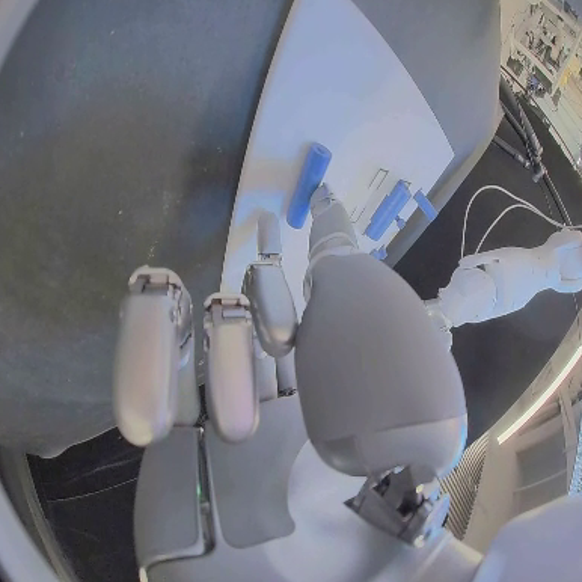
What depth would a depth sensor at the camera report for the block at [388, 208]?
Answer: Roughly 0.193 m from the viewpoint.
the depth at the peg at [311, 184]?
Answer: I'd estimate 0.123 m.
